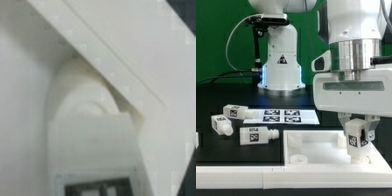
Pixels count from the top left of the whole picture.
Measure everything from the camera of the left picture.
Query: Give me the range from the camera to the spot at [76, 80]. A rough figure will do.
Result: 5 in
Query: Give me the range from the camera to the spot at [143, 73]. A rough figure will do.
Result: 5 in
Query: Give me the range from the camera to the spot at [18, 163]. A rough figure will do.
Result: 6 in
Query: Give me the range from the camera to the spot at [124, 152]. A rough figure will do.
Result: 4 in
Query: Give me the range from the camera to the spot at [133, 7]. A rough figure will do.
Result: 4 in
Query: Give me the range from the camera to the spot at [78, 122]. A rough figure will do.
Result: 4 in
